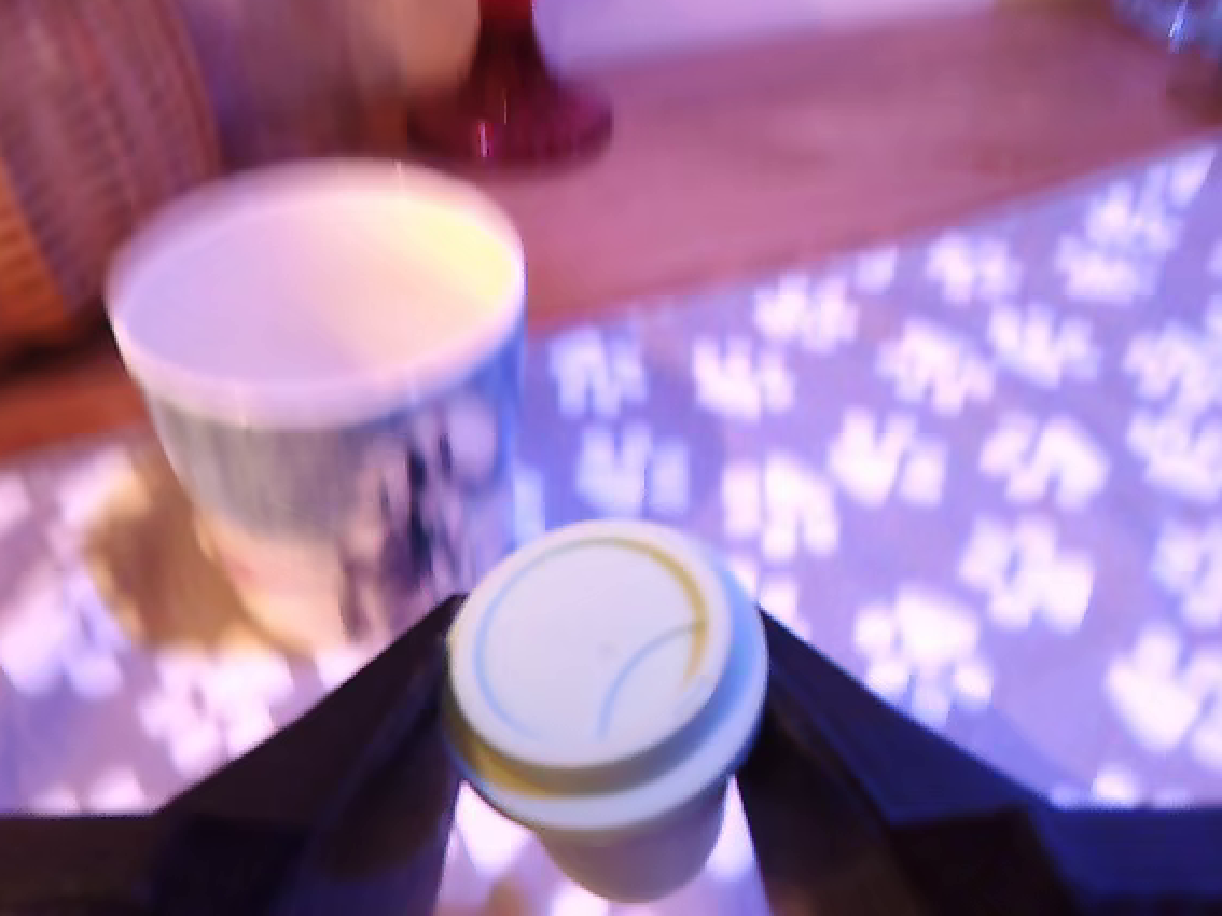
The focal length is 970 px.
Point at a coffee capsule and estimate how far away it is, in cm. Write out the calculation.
Pixel: (602, 684)
Edge pixels: (507, 816), (730, 574)
Size in the image = √((730 − 507)² + (816 − 574)²) = 329 px
Actual size ≈ 3.4 cm
Depth = focal length × actual size / size in the image = 970 × 3.4 / 329 = 10.0 cm
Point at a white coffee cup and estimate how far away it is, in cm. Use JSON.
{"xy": [320, 369], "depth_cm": 24.8}
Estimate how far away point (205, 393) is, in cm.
17.3
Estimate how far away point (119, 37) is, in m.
0.279
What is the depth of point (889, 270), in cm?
34.3
